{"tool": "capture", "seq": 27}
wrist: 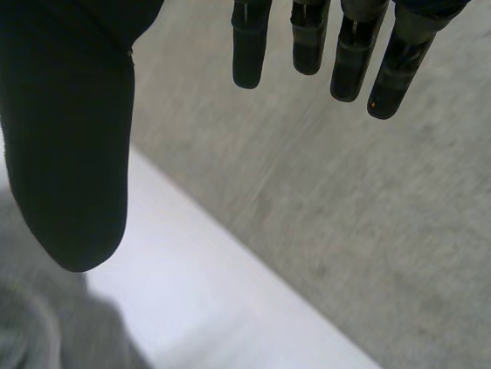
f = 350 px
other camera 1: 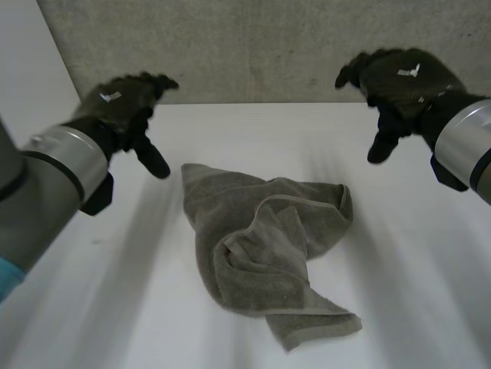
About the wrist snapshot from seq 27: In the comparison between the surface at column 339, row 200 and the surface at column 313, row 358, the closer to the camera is the surface at column 313, row 358.
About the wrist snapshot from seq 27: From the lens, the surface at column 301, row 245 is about 71.1 centimetres away.
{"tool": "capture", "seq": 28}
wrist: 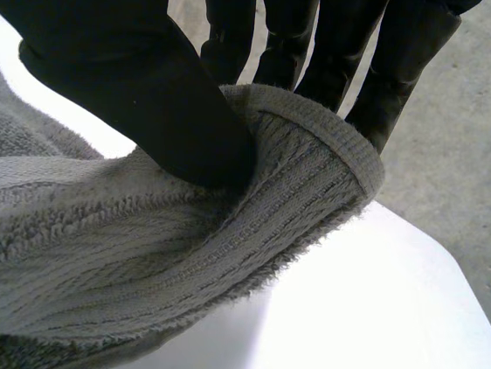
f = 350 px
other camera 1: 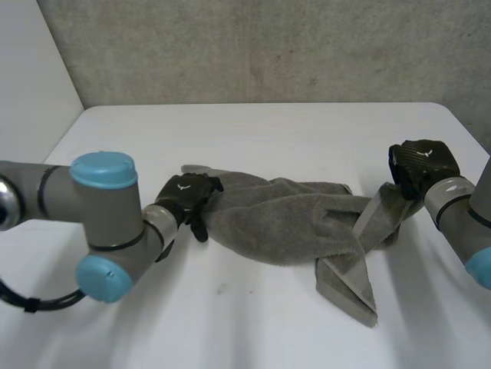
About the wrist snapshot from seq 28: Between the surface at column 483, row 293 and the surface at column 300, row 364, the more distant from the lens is the surface at column 483, row 293.
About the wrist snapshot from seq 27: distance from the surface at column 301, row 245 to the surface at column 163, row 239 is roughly 27.9 centimetres
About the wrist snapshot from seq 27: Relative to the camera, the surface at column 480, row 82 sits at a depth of 57.1 centimetres.
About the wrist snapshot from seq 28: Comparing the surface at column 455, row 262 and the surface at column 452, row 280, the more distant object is the surface at column 455, row 262.
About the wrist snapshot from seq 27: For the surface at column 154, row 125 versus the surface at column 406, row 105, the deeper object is the surface at column 154, row 125.
